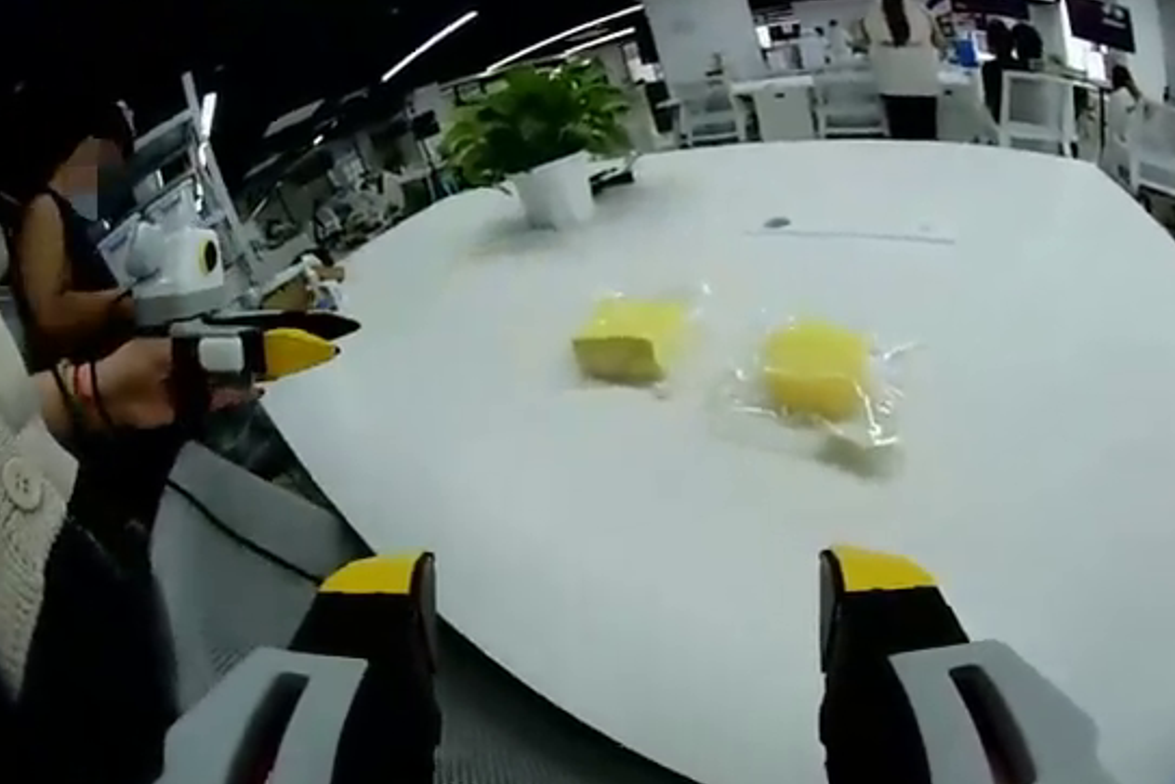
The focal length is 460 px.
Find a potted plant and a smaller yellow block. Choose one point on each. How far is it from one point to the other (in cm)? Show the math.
Potted plant: at (533, 135), depth: about 74.2 cm
Smaller yellow block: at (630, 341), depth: about 38.7 cm
Gap in the image plane: about 42.2 cm
Depth gap = 74.2 - 38.7 = 35.5 cm
Distance = sqrt(gap in the image plane^2 + depth gap^2) = sqrt(42.2^2 + 35.5^2) = 55.1 cm
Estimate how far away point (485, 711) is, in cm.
19.1
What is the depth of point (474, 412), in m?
0.433
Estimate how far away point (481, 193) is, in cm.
165.2
